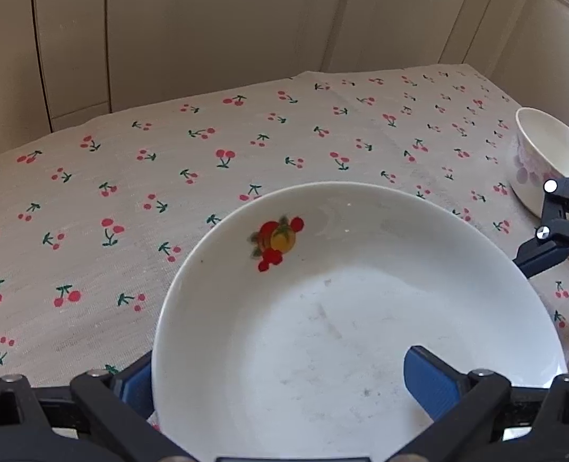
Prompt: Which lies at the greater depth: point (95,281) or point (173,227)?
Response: point (173,227)

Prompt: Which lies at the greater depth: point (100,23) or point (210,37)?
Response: point (210,37)

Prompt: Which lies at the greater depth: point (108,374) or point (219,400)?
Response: point (219,400)

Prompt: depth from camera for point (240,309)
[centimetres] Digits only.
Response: 16.0

